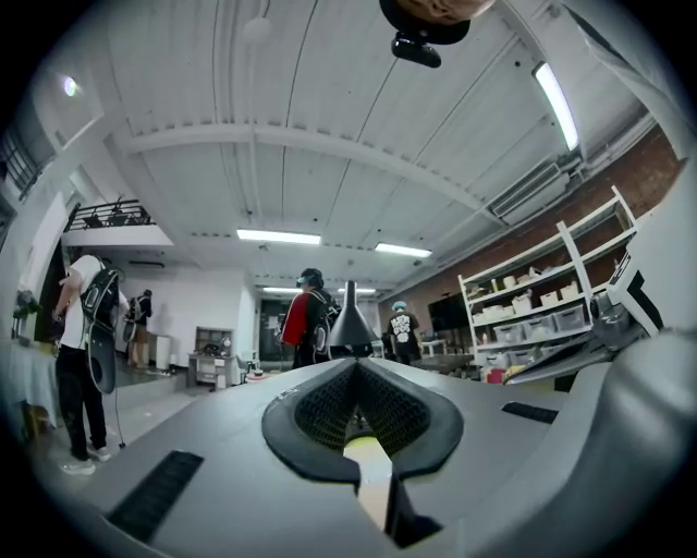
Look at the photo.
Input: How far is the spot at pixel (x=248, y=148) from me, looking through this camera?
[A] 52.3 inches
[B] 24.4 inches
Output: A
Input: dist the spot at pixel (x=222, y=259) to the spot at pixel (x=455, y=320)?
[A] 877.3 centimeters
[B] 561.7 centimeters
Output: B
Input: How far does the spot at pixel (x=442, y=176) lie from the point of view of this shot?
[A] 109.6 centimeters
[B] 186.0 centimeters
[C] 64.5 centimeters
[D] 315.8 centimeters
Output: B
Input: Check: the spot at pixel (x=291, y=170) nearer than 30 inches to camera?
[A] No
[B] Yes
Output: A
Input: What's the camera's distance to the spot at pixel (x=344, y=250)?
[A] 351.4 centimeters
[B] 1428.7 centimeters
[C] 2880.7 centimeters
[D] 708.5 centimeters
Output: A
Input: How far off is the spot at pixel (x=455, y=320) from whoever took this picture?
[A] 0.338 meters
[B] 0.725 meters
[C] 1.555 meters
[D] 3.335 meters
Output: D
